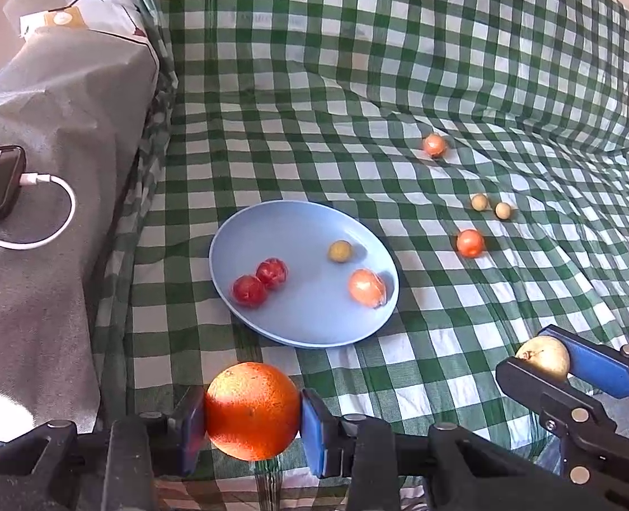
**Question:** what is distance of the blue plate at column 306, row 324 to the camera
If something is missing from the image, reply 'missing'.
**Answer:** 391 millimetres.

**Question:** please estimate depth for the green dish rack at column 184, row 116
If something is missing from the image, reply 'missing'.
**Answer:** missing

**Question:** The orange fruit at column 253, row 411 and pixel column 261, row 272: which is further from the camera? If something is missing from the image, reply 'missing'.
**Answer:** Pixel column 261, row 272.

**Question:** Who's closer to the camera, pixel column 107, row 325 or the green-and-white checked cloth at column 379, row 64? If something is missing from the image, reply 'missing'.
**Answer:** Pixel column 107, row 325.

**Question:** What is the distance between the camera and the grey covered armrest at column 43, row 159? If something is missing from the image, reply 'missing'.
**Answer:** 282 millimetres.

